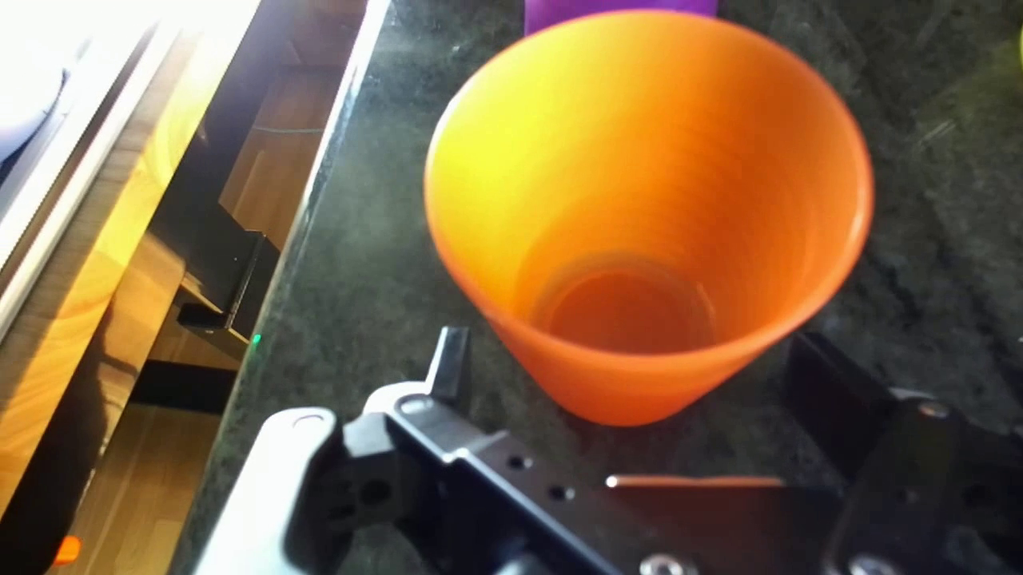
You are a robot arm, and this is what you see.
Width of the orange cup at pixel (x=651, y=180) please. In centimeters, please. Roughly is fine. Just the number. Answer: 8
